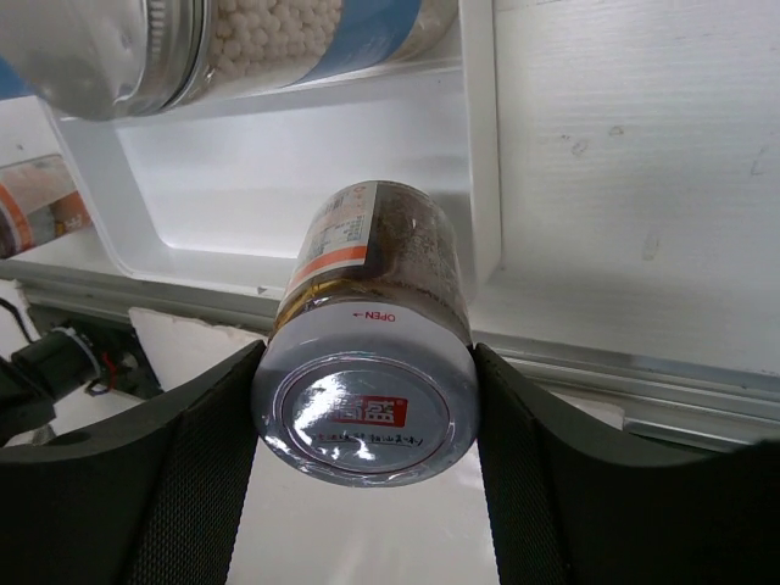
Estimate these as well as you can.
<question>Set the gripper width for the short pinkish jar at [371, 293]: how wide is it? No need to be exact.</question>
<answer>5 centimetres</answer>
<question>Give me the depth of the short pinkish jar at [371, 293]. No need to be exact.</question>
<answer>12 centimetres</answer>
